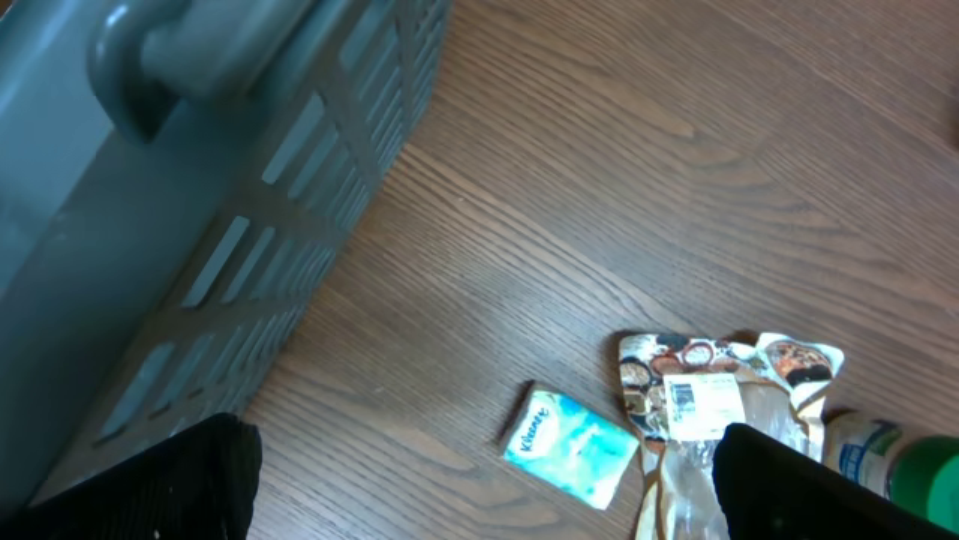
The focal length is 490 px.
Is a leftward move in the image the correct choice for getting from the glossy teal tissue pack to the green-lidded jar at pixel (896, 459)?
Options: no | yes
no
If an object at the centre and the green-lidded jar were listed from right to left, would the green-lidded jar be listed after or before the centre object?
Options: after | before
before
